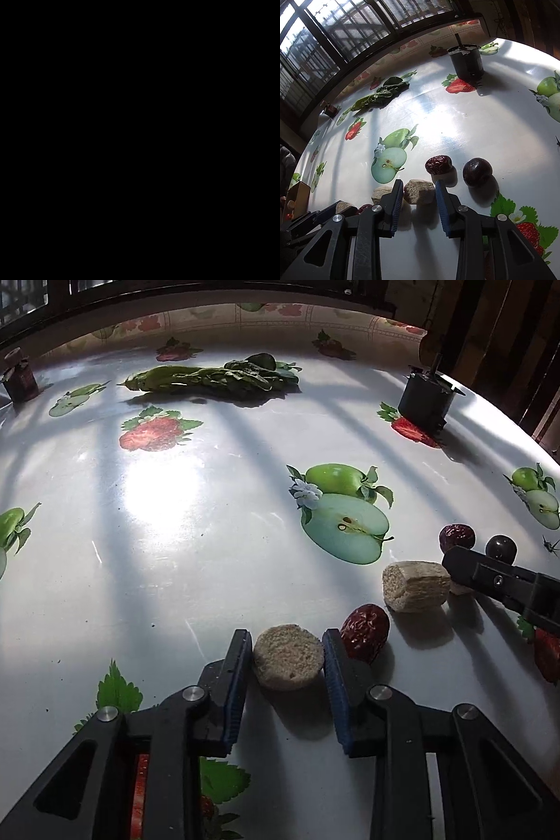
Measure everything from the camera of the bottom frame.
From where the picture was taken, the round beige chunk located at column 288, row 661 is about 107 millimeters away.
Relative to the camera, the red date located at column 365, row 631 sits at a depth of 122 millimeters.
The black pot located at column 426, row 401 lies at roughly 256 millimeters from the camera.
